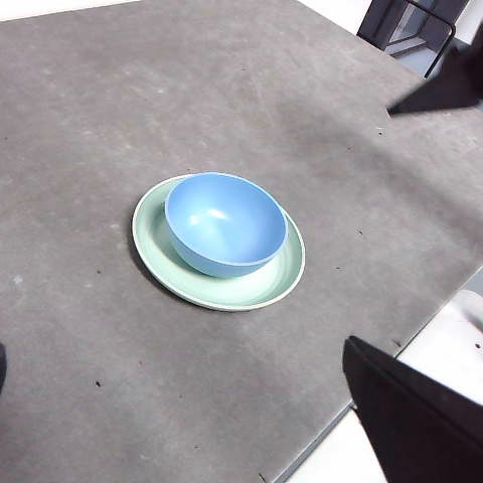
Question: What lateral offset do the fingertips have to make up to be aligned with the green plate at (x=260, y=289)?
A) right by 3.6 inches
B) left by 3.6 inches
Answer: A)

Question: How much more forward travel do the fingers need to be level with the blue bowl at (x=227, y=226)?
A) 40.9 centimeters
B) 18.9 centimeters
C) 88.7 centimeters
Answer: A)

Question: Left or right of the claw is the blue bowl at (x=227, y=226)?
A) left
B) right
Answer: B)

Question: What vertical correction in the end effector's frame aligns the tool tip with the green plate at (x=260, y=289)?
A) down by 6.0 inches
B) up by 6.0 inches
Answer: A)

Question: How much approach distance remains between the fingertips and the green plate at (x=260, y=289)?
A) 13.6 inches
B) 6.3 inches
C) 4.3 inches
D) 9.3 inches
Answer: A)

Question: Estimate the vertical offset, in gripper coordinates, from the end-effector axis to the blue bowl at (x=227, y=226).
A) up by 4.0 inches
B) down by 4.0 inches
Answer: B)

